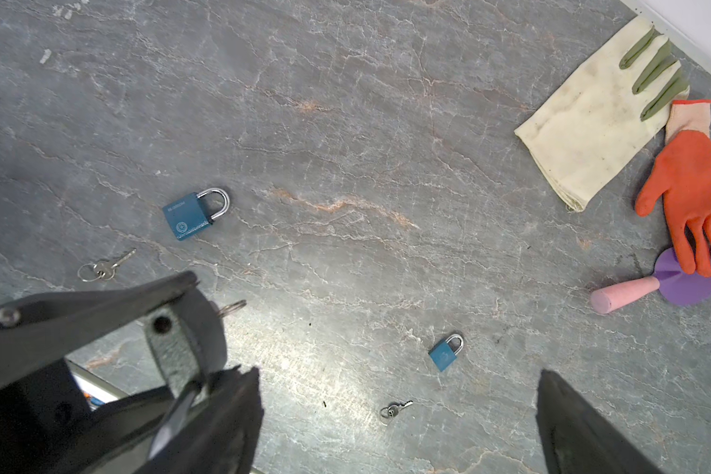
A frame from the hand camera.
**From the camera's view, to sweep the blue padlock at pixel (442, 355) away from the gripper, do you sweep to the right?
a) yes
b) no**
a

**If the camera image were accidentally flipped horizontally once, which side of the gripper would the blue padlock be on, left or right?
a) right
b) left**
b

